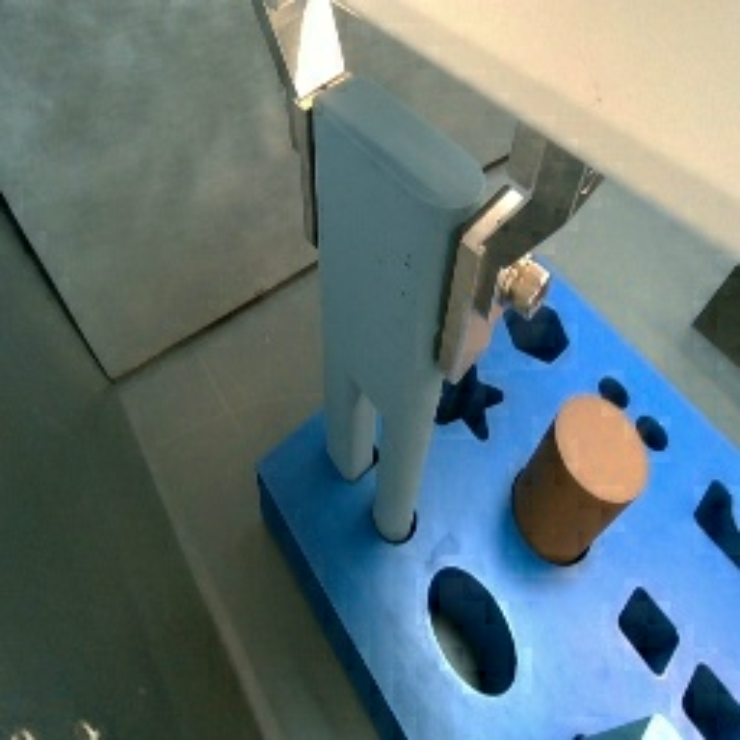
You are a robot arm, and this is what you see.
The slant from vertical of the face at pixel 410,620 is 90°.
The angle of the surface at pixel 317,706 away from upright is 90°.
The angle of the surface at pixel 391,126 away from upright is 88°.
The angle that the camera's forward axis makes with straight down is 39°.
